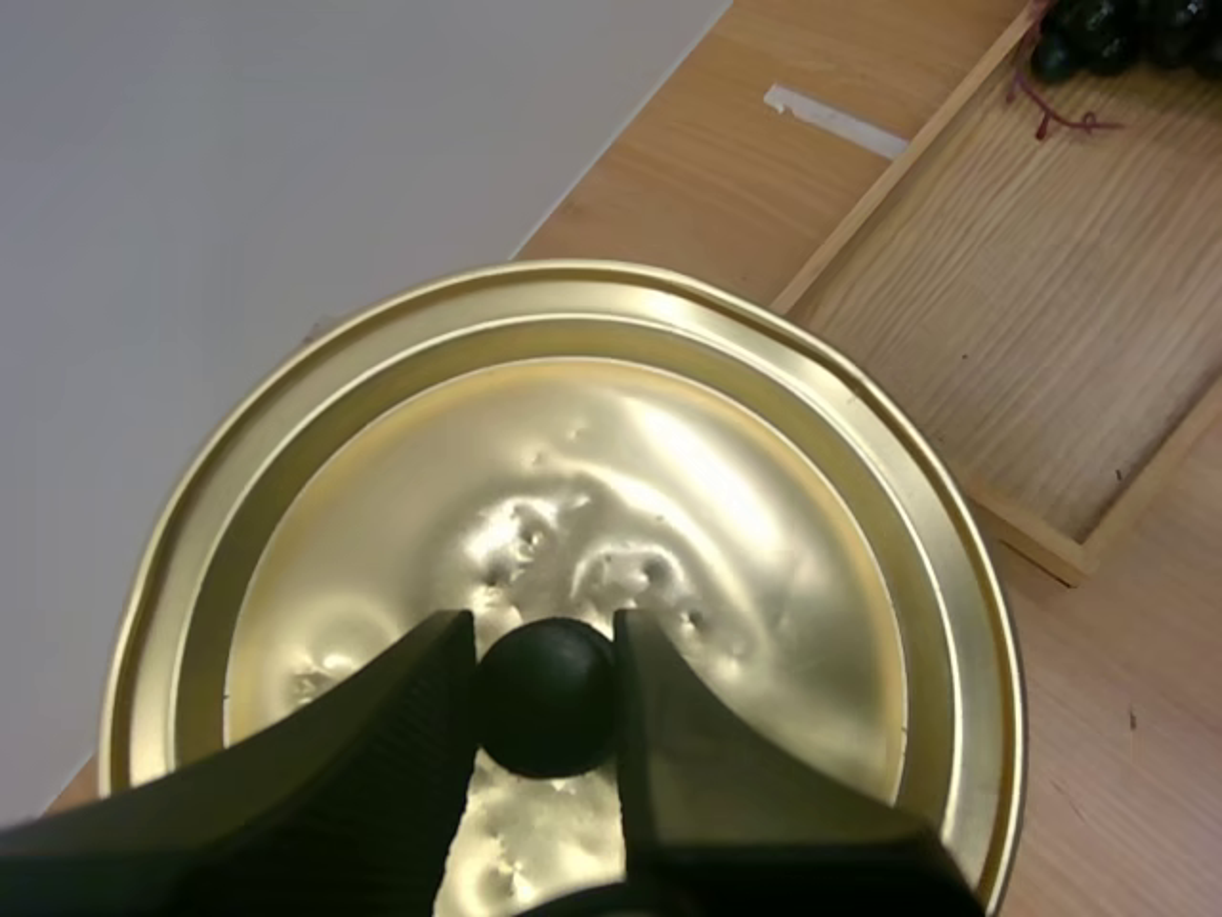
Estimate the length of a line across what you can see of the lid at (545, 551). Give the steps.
Actual size ≈ 15.3 cm
Opposite edges: (171, 501), (1007, 613)
Size in the image = √((1007 − 171)² + (613 − 501)²) = 843 px
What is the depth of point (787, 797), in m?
0.063
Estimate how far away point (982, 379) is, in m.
0.302
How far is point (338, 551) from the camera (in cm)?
14.7
